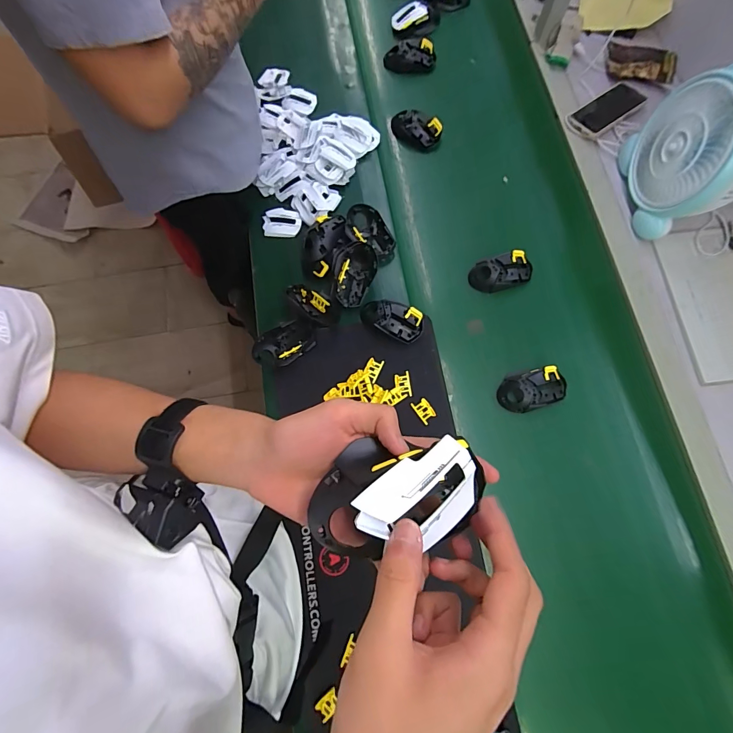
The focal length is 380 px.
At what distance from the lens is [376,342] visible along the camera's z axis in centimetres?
70.5

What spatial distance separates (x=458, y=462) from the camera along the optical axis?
23.5 cm

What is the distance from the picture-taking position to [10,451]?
19.8 cm

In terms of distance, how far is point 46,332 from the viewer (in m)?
0.298

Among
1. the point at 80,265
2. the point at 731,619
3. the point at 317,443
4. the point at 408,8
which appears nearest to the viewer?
the point at 317,443

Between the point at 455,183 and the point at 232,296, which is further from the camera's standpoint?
the point at 232,296

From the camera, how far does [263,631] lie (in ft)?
1.125

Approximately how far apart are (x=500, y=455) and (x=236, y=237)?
2.381 ft

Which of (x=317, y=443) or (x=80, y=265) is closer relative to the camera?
(x=317, y=443)

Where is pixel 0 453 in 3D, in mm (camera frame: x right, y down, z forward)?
(-189, 45, 195)

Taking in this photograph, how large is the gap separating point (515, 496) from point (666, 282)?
0.506 m

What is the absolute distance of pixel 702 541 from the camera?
60.9 centimetres

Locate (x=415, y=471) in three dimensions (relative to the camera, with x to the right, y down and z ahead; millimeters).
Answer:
(28, 60, 217)

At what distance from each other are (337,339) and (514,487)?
429mm

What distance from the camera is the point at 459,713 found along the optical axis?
0.162 m

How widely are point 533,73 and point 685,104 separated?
38.4 cm

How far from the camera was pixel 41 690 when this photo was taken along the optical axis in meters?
0.170

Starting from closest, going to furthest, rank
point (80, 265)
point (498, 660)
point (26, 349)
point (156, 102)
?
point (498, 660), point (26, 349), point (156, 102), point (80, 265)

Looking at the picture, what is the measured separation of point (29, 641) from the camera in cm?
17.5

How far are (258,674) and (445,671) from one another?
0.835 feet

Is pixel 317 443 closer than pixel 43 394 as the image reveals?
Yes

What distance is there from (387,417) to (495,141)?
85.0cm

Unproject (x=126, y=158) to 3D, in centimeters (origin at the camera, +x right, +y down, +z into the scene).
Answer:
(-38.3, -33.2, 60.2)
